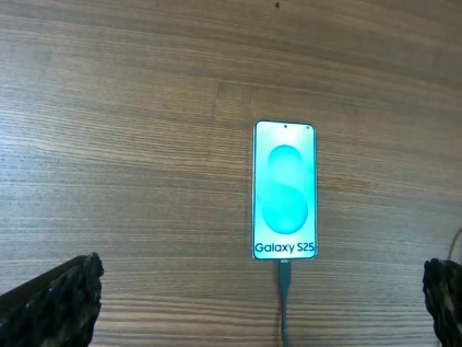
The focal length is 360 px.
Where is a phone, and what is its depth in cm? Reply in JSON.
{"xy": [284, 189], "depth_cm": 37.9}
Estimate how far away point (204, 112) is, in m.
0.373
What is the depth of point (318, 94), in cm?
41.6
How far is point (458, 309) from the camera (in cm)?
8.5
